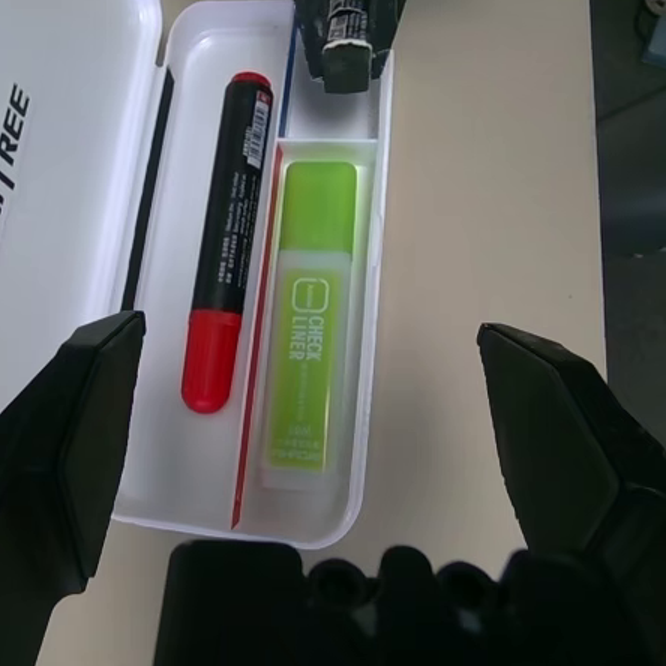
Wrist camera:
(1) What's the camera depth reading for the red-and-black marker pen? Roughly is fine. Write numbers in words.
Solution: Twenty centimetres.
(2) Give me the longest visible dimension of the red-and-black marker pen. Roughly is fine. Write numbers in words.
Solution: Thirteen centimetres.
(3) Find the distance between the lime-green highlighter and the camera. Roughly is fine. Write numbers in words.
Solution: Nineteen centimetres.
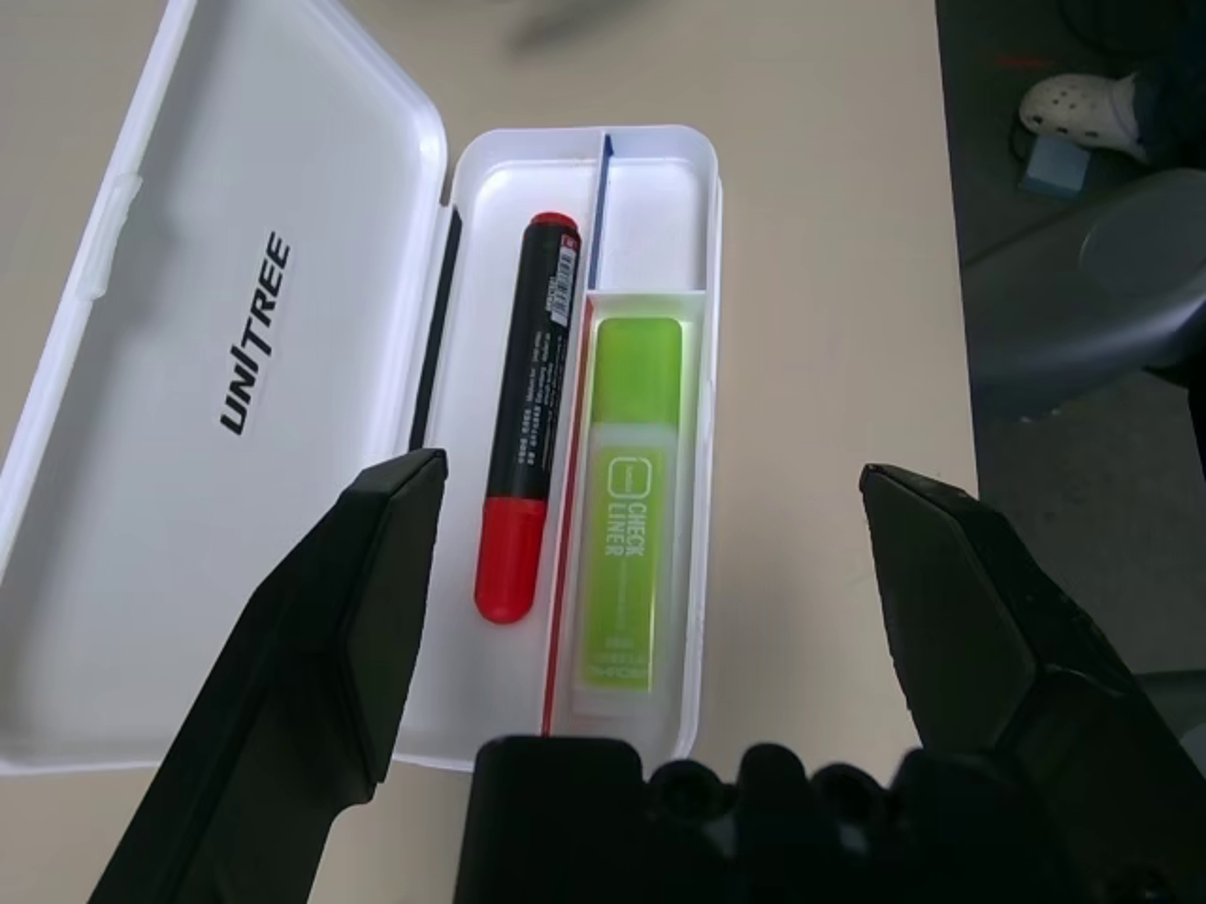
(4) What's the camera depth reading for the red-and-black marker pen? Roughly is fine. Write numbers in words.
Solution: Twenty-one centimetres.
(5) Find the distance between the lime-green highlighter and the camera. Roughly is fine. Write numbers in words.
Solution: Twenty centimetres.
